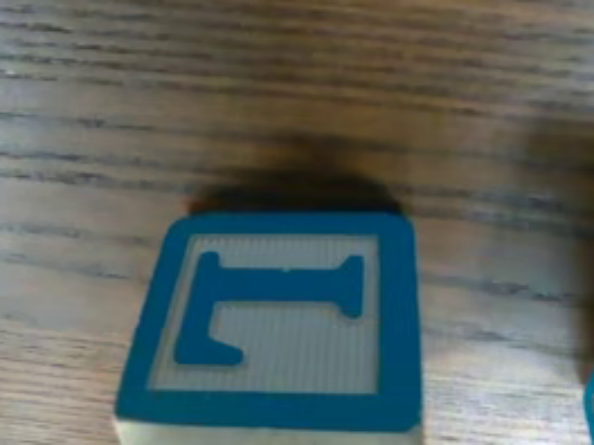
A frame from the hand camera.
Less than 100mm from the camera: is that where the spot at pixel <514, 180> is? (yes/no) yes
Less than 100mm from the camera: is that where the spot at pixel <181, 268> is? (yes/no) yes
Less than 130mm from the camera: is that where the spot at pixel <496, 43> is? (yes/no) yes
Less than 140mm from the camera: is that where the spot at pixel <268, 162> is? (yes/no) yes
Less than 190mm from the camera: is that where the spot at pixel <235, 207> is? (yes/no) yes
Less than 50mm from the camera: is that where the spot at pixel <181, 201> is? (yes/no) no
